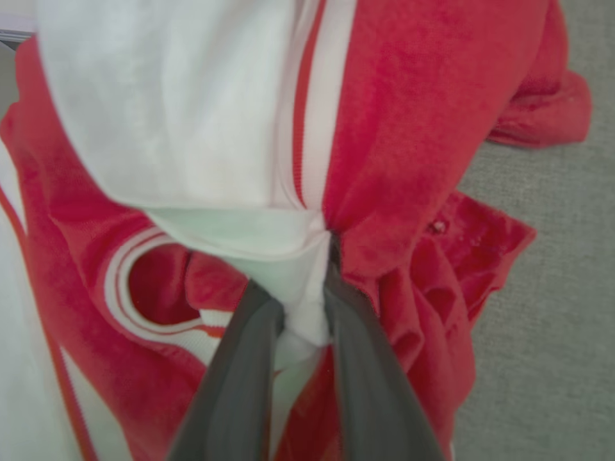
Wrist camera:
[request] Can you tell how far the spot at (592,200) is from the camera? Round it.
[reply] 11 centimeters.
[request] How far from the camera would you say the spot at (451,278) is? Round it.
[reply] 10 centimeters.
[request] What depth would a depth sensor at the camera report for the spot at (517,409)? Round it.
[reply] 10 centimeters.
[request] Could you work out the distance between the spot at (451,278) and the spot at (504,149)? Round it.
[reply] 5 centimeters.
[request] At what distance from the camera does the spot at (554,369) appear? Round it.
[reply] 10 centimeters.
